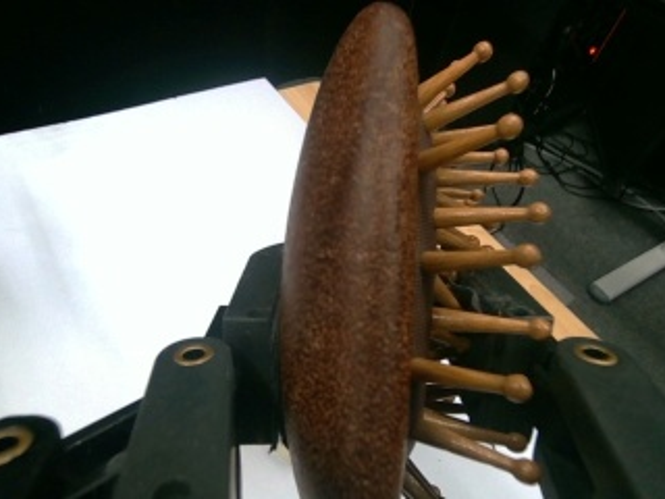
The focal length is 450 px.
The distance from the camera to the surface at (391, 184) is 0.065 metres.
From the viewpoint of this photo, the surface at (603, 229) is 1.618 metres away.
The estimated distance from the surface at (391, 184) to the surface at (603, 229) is 1.827 metres.
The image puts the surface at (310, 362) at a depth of 0.064 metres.
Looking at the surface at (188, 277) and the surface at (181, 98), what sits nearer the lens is the surface at (188, 277).
